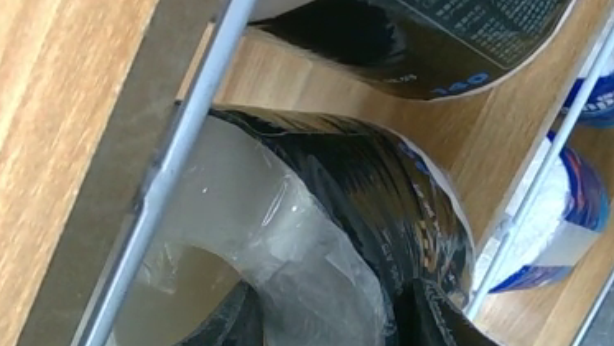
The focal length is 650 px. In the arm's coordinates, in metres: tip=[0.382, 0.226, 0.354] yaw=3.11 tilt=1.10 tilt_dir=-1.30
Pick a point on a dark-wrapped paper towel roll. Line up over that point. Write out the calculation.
Dark-wrapped paper towel roll: at (315, 208)
Going straight down, the gripper lands at: (339, 292)
Gap right in the picture ≈ 0.012 m (measured parallel to the ground, though from here the point appears left of the landing spot)
Gap up in the picture ≈ 0.015 m
Picture right, in the arm's axes = (cos(yaw), sin(yaw)) = (cos(3.11), sin(3.11)) = (-1.000, 0.032)
Picture up, in the arm's axes = (-sin(yaw), cos(yaw)) = (-0.032, -1.000)
Move = gap right · picture right + gap up · picture up = 0.012 · (-1.000, 0.032) + 0.015 · (-0.032, -1.000) = (-0.012, -0.015) m
Goal = tip + move = (0.382, 0.226) + (-0.012, -0.015) = (0.370, 0.211) m
Distance to move = √((-0.012)² + (-0.015)²) = 0.019 m
Already lined up (within 0.02 m)? 0.019 < 0.02, so yes
